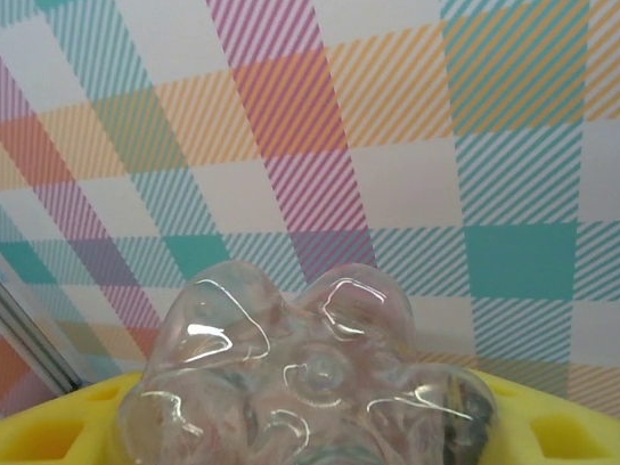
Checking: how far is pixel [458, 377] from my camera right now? 86 mm.
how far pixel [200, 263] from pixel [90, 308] 279 mm.
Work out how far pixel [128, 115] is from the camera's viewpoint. 448 mm.
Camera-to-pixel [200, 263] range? 552 mm.
